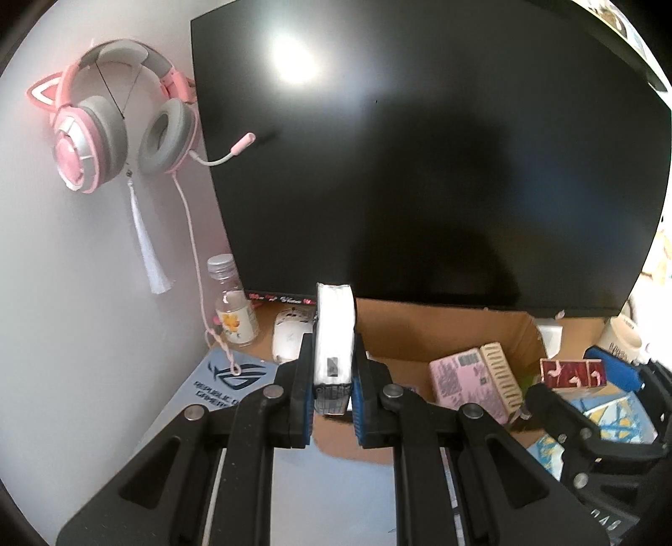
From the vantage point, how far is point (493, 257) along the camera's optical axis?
0.23m

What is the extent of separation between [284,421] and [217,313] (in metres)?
0.31

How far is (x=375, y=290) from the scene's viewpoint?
289 mm

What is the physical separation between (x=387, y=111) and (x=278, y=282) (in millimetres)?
224

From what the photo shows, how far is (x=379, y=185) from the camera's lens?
21.9 centimetres

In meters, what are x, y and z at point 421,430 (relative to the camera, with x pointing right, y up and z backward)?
(0.025, -0.044, -0.060)

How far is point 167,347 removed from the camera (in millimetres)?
317

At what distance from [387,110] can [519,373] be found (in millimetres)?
317

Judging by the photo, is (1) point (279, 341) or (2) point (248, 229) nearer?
(2) point (248, 229)

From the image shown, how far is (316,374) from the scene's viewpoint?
0.294ft

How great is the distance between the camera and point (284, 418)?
7.1 centimetres

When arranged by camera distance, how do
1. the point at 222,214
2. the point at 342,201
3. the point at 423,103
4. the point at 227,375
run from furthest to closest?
1. the point at 227,375
2. the point at 222,214
3. the point at 342,201
4. the point at 423,103

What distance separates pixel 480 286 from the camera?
0.845ft

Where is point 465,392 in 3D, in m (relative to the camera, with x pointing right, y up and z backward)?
(0.142, -0.125, -0.233)

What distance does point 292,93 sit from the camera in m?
0.18

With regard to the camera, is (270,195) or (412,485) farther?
(270,195)

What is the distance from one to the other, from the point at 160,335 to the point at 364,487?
325mm

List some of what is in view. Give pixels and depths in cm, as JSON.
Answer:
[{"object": "barcode", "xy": [469, 358], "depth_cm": 26.4}]
